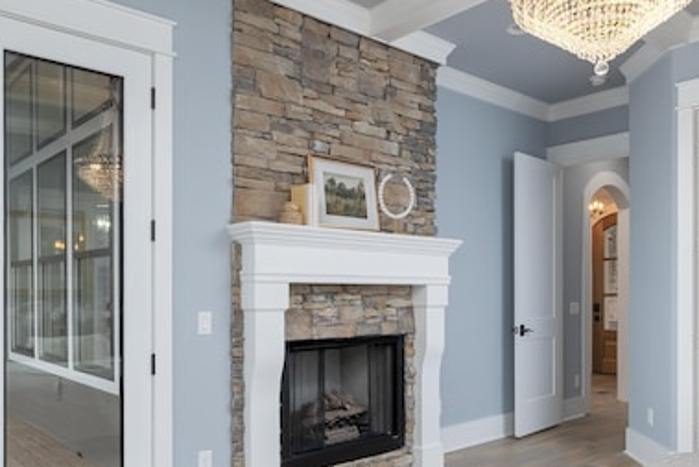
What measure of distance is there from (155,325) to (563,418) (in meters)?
4.27

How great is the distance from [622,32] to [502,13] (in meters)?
2.20

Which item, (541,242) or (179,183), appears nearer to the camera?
(179,183)

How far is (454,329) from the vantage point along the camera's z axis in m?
4.94

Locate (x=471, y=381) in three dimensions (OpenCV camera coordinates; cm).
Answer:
(96, 118, 505)

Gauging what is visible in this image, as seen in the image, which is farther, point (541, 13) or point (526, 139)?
point (526, 139)

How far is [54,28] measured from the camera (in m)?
2.92

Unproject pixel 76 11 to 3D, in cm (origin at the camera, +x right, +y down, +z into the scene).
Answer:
(-122, -98, 297)

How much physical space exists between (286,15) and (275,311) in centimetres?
166

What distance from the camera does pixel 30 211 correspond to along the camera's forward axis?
9.31ft

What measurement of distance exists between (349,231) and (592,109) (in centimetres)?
313

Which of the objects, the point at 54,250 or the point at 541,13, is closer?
the point at 541,13

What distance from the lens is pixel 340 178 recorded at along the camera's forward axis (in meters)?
3.90

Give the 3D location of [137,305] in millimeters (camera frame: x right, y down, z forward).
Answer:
(-1020, 348, 3055)

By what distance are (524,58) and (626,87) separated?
1.21 m

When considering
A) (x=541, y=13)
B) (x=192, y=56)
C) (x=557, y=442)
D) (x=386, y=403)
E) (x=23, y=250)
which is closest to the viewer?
(x=541, y=13)

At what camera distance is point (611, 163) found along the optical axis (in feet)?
22.0

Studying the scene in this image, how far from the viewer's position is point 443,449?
455cm

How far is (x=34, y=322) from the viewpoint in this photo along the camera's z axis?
2.81 metres

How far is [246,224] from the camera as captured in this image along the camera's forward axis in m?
3.28

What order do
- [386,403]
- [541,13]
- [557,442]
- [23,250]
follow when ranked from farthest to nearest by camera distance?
[557,442] > [386,403] > [23,250] > [541,13]

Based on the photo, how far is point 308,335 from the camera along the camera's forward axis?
12.1ft

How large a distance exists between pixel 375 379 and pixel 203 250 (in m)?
1.55
